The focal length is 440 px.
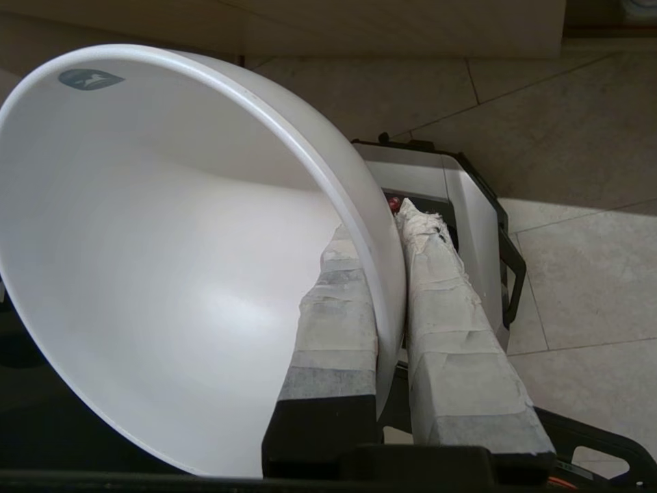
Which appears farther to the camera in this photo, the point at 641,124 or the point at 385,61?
the point at 385,61

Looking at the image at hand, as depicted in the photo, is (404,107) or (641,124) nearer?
(641,124)

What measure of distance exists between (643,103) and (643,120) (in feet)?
0.125

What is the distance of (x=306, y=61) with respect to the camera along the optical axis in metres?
1.253

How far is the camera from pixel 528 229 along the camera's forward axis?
1106mm

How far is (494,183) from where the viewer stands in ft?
3.652

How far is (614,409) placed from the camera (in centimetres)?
112.1

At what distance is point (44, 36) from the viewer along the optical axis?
842 millimetres

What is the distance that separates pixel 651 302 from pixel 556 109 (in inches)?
20.49

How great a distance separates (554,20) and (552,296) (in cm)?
80.1

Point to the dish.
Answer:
(151, 259)

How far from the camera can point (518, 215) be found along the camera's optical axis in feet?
3.637

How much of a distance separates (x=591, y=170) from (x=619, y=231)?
0.162 meters

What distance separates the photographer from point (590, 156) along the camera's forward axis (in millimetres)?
999

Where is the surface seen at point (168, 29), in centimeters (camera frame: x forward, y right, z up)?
(77.4, -27.7, 37.5)

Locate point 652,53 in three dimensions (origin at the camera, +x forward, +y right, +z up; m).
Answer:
(0.889, 0.685, 0.410)

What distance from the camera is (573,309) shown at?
1105mm
